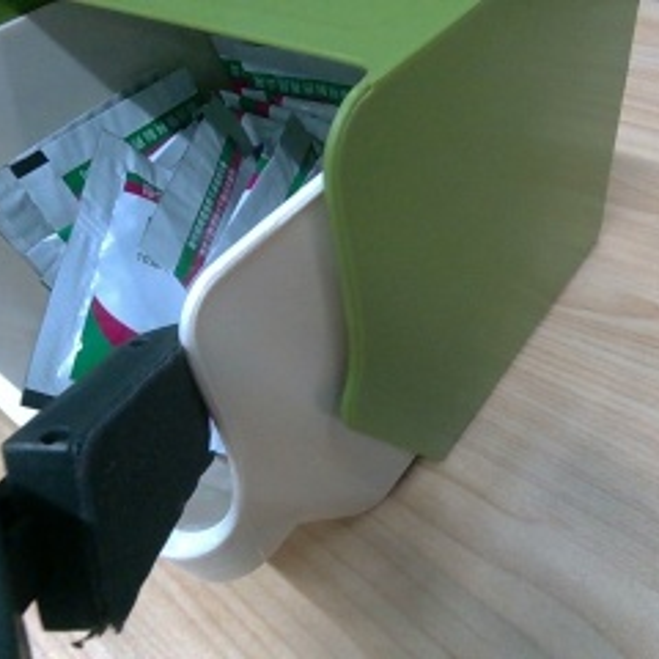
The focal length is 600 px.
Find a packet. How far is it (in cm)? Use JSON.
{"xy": [34, 185], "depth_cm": 17.4}
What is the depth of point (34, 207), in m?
0.175
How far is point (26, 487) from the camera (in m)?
0.062
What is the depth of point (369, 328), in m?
0.111
